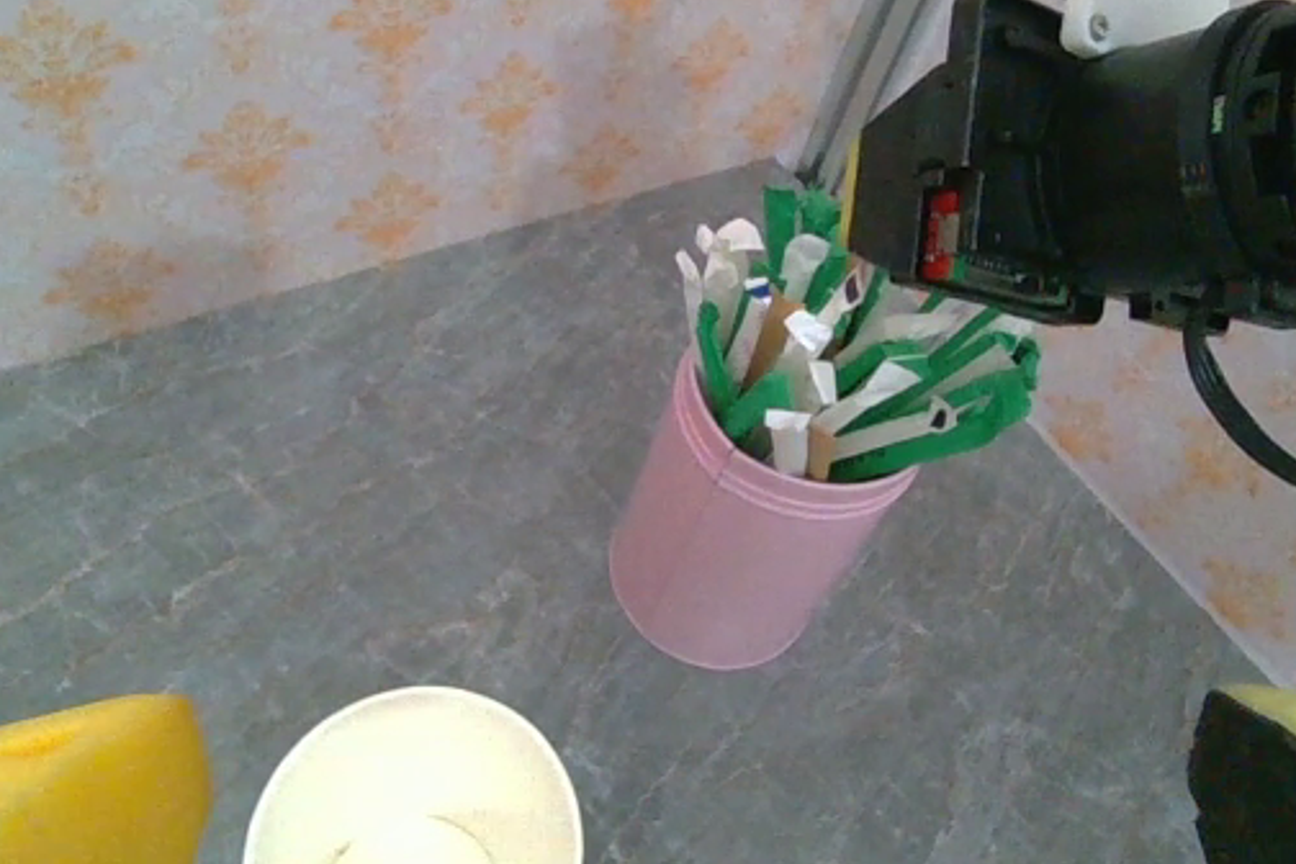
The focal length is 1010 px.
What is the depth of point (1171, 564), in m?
0.656
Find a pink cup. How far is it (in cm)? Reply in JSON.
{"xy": [729, 546], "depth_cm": 40.2}
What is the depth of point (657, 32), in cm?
58.6
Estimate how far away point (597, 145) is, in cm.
62.8
